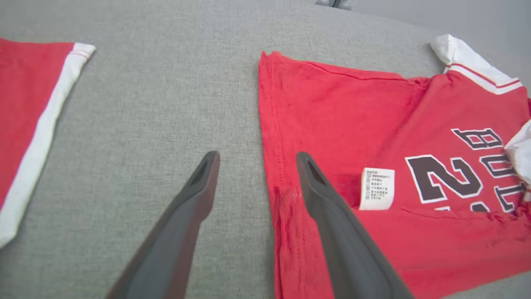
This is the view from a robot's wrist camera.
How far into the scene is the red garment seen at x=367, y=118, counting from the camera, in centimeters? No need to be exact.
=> 20 cm
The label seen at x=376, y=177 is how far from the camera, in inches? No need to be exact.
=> 6 in
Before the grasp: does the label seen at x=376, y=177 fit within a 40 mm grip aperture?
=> yep
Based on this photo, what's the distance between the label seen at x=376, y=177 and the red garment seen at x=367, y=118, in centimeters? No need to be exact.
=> 8 cm
